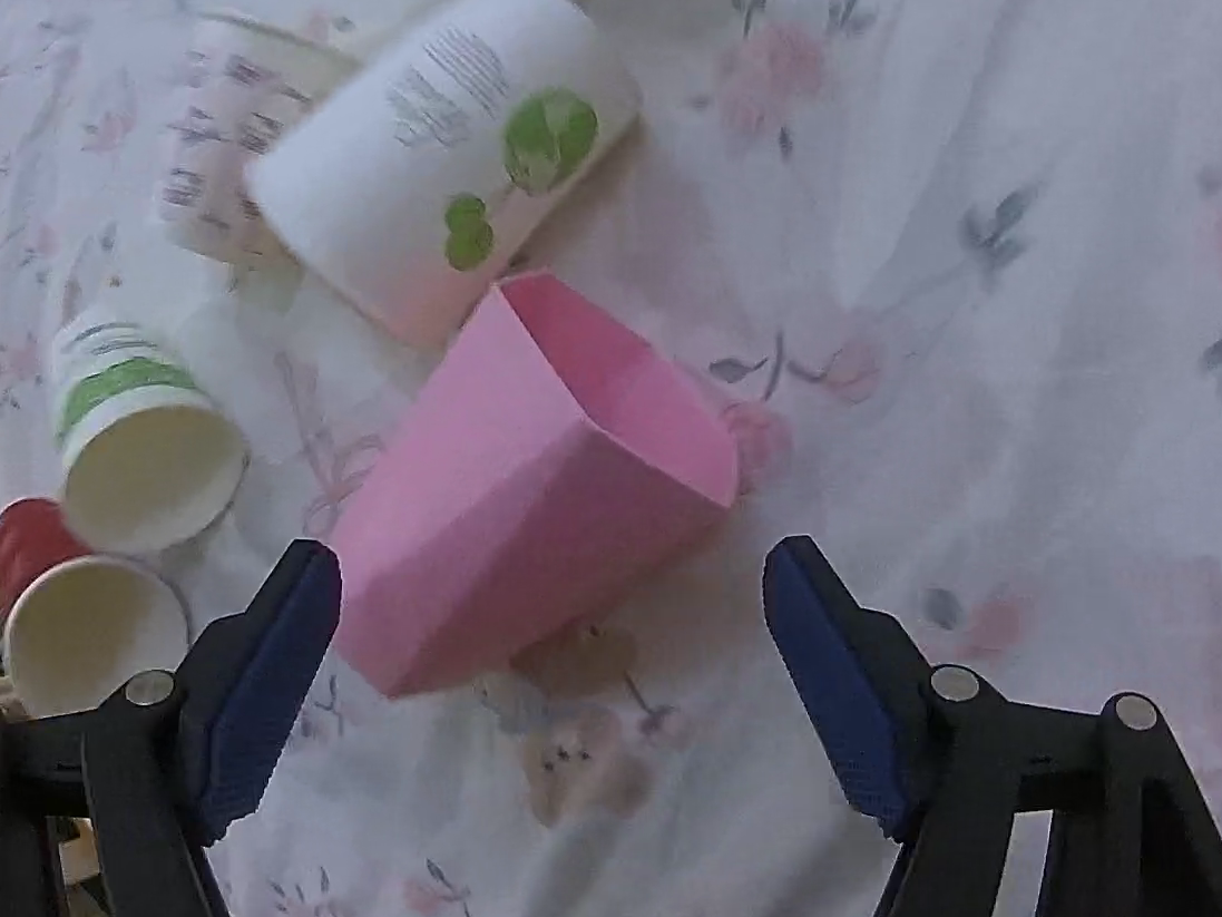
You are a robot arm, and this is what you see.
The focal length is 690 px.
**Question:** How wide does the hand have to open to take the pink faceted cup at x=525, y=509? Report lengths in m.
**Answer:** 0.059 meters

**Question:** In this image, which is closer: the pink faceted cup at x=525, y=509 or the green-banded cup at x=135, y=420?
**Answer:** The pink faceted cup

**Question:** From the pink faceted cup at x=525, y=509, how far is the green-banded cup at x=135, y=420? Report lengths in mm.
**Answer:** 146 millimeters

